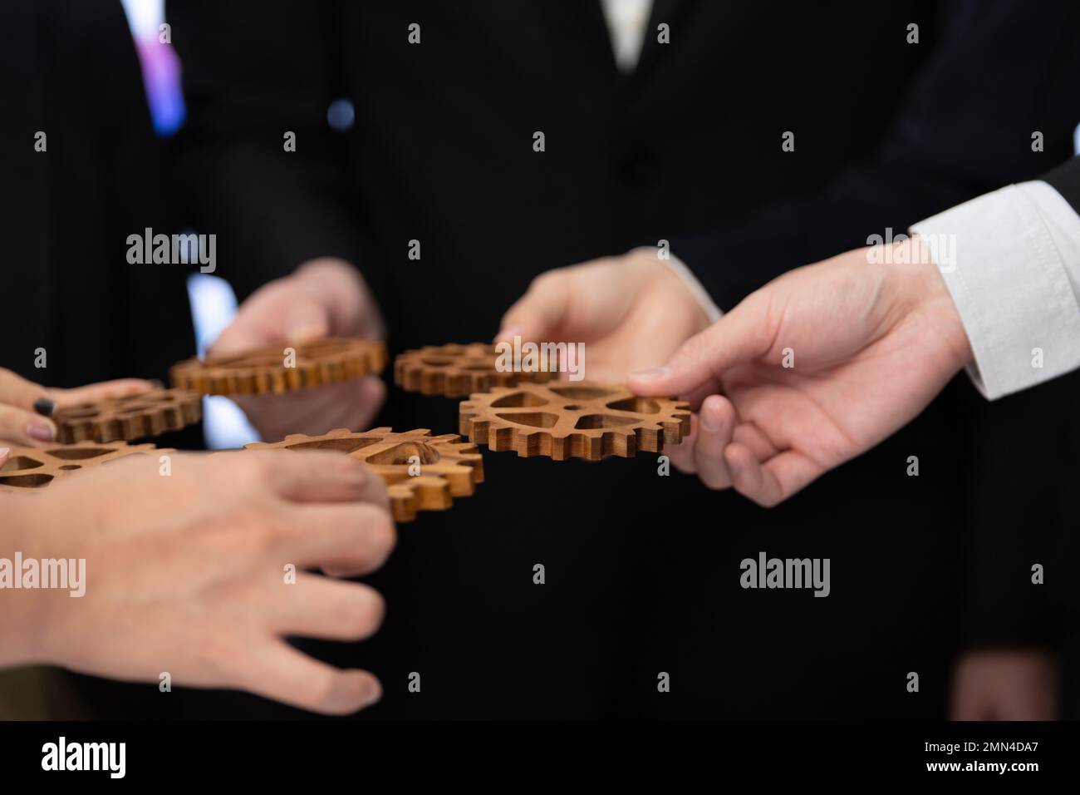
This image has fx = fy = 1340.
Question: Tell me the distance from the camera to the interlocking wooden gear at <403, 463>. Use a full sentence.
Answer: In this image, the depth of the interlocking wooden gear at <403, 463> is roughly 51.6 cm.

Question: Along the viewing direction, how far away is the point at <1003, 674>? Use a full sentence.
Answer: The estimated depth of the point at <1003, 674> from the camera is 66.8 cm.

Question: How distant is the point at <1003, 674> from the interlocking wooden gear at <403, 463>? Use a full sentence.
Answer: The distance of the interlocking wooden gear at <403, 463> from the point at <1003, 674> is about 34.1 cm.

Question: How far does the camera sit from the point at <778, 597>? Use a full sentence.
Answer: The camera depth at the point at <778, 597> is 70.8 cm.

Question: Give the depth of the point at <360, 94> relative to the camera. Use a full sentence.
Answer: The estimated depth of the point at <360, 94> from the camera is 73.0 cm.

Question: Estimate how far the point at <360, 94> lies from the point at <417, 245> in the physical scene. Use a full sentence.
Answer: In the real scene, the point at <417, 245> and the point at <360, 94> are separated by 8.8 cm, point to point.

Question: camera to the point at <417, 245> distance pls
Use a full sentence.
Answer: The point at <417, 245> has a depth from the camera of 73.3 cm.

